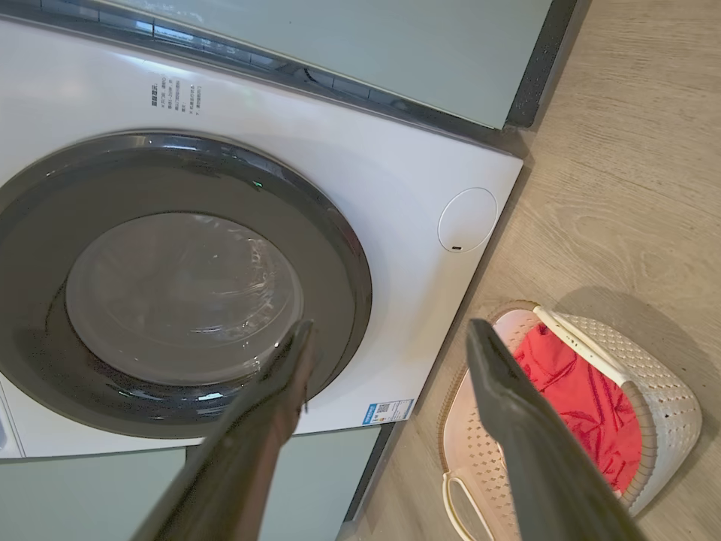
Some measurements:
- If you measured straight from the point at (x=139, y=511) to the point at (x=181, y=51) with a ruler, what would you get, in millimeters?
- Approximately 800 millimeters.
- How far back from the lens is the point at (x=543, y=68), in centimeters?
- I'd estimate 51.6 centimeters.
